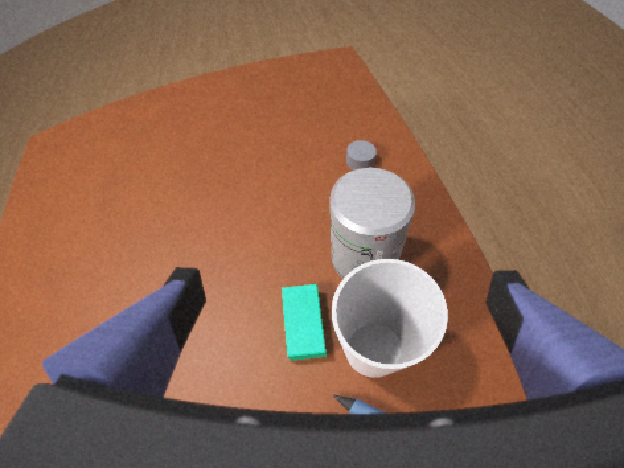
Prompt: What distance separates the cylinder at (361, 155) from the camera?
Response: 44.8 cm

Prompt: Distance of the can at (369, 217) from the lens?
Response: 28.9 cm

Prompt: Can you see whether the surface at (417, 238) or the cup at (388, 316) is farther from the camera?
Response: The surface at (417, 238)

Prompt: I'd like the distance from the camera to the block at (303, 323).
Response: 33.6 cm

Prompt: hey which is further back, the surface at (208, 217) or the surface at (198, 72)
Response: The surface at (198, 72)

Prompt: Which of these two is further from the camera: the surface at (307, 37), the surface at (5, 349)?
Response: The surface at (307, 37)

